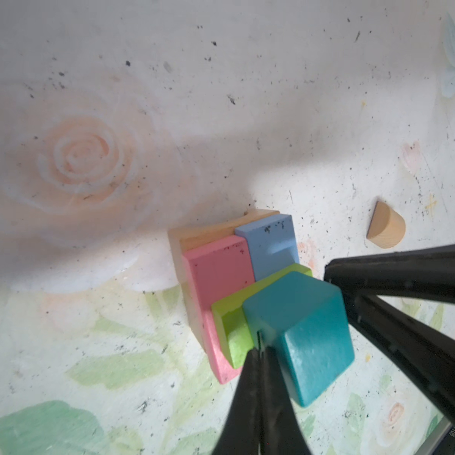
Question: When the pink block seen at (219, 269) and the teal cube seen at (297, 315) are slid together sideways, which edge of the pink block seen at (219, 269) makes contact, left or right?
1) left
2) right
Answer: 2)

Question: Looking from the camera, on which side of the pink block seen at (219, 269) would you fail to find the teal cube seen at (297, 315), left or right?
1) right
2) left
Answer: 2)

